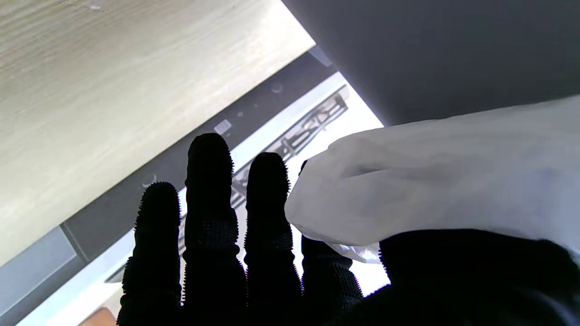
### Tell me how far into the scene the point at x=272, y=93 sits, measured from the camera. Reply in plain English.
Somewhere near 45 centimeters.

### How far away does the point at x=171, y=16 sit from the point where this was shot? Reply in plain English.
The depth is 20 centimeters.

### How much distance lies between the point at x=175, y=131 and the point at x=271, y=129, point to point? Reply in plain English.
roughly 15 centimeters

### Say how far the point at x=171, y=16 is from the point at x=133, y=30. Reply in plain English.
It's about 3 centimeters.

### How far into the scene is the point at x=145, y=93, counting from the camera? Reply in plain English.
Estimated at 25 centimeters.

### i need the depth for the point at x=133, y=30
Reply in plain English.
I'd say 18 centimeters.

### Give the range difference of the point at x=271, y=129 relative to the point at x=119, y=205. Reply in plain English.
Estimated 8 centimeters.

### Depth estimate for the point at x=175, y=131, please. Reply in plain English.
Somewhere near 35 centimeters.

